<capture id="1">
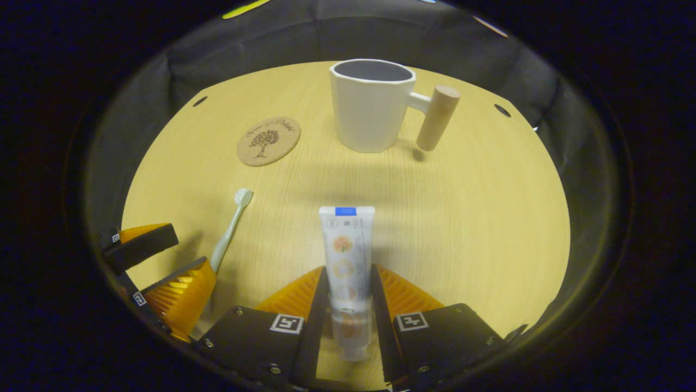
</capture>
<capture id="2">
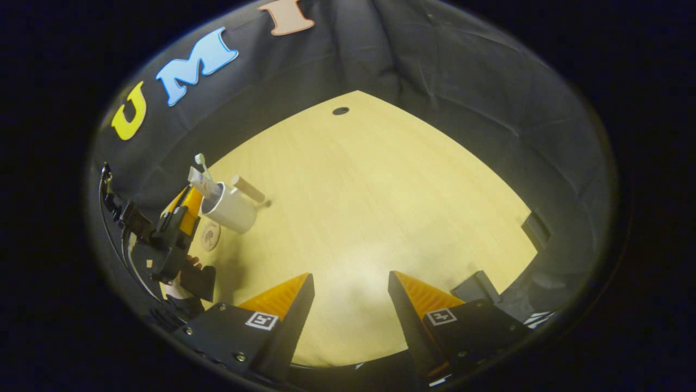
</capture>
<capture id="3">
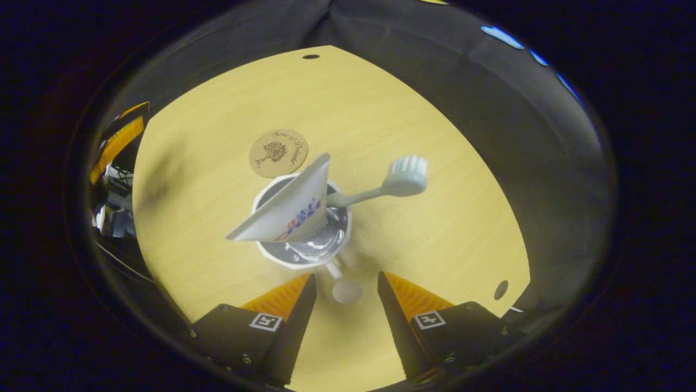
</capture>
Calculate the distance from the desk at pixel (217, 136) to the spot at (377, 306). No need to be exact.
408 millimetres
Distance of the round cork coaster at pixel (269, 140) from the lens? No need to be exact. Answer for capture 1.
186 millimetres
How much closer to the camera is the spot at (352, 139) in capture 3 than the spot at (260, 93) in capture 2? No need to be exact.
205 millimetres
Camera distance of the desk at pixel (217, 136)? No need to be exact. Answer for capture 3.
230 millimetres
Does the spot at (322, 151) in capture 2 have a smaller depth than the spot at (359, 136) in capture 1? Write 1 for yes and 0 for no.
0
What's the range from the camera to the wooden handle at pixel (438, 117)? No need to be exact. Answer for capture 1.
110 millimetres
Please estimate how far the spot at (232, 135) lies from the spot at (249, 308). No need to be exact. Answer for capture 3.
294 millimetres
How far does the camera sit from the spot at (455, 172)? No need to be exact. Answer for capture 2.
269 millimetres
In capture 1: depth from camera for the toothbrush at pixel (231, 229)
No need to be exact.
143 millimetres
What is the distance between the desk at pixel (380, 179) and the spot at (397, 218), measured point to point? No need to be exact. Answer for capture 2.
85 millimetres
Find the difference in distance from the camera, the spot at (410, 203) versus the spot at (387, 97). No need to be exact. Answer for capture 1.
46 millimetres
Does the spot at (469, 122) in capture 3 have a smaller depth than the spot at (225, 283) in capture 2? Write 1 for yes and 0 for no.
0
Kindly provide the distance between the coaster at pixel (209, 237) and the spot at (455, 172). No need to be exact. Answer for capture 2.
556 millimetres
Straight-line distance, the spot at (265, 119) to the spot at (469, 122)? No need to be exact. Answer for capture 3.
438 millimetres
